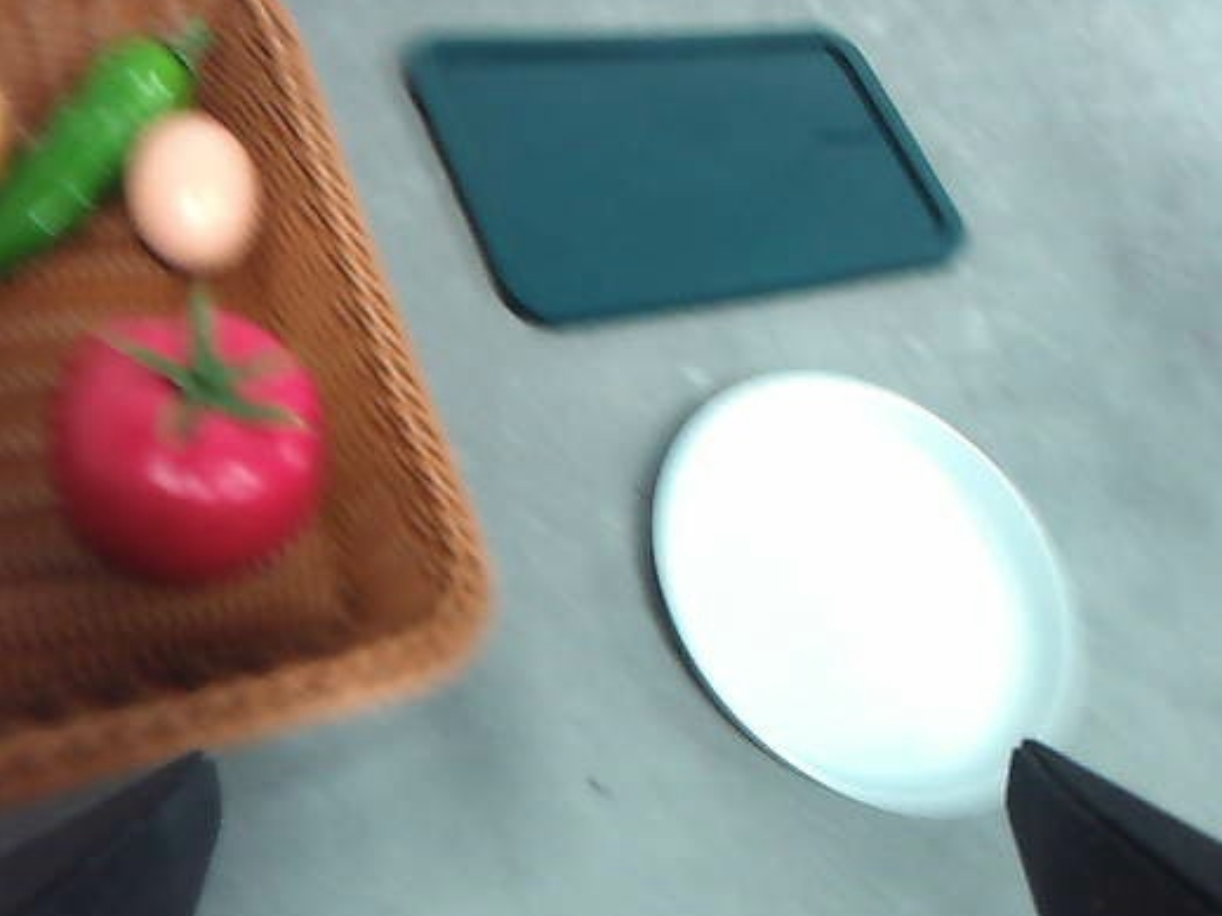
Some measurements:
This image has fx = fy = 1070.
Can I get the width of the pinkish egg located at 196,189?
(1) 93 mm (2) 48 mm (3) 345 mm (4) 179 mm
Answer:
2
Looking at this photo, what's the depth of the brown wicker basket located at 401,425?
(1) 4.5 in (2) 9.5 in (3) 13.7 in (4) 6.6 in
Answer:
3
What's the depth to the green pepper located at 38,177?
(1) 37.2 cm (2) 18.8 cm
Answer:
1
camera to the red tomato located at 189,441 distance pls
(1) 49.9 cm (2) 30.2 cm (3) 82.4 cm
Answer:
2
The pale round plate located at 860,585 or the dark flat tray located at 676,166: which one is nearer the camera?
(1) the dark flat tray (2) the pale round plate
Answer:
2
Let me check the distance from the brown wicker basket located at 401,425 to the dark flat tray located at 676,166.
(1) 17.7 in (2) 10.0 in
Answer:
2
